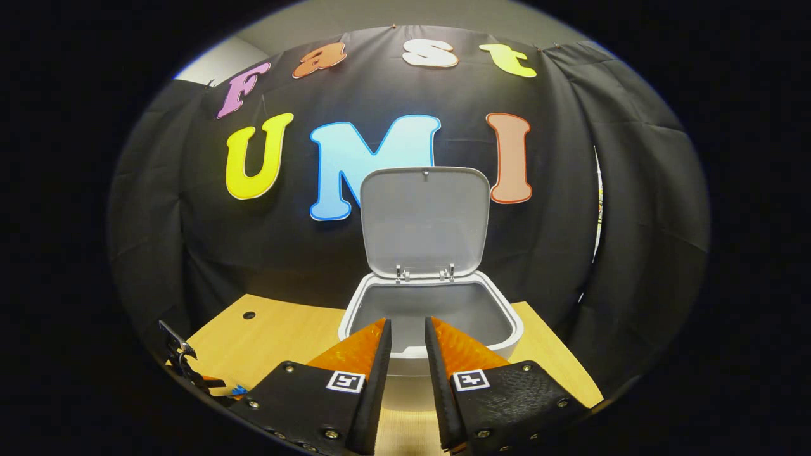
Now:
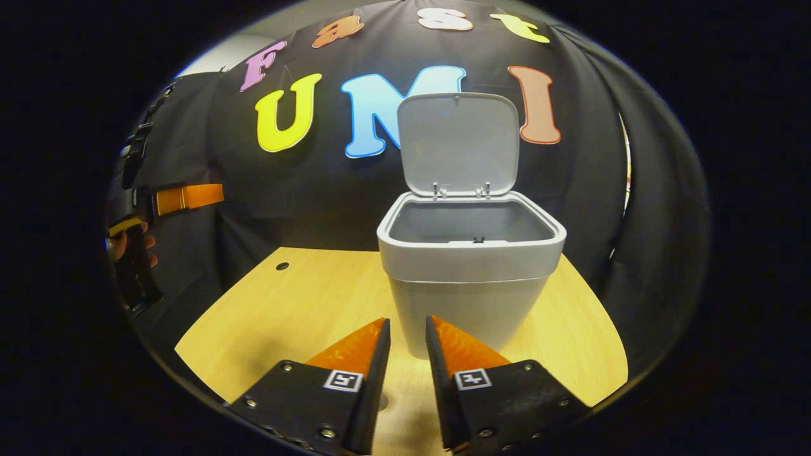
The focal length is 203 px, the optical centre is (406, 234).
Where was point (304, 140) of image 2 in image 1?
[270, 191]
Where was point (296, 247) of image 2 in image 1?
[263, 296]
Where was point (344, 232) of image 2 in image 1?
[310, 288]
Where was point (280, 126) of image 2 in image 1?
[248, 171]
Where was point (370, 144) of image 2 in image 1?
[335, 206]
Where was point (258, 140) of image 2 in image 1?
[226, 183]
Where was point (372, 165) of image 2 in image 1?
[337, 229]
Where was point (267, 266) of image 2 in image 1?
[234, 312]
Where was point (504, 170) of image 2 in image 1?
[469, 250]
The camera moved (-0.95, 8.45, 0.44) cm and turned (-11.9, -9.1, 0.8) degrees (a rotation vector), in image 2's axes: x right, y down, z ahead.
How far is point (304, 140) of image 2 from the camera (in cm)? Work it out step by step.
Same point in image 1: (270, 191)
Lens distortion: too large to triangulate
Depth ≈ 50.8 cm
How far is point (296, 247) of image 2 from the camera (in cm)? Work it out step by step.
Same point in image 1: (263, 296)
Lens distortion: too large to triangulate
Depth ≈ 74.1 cm
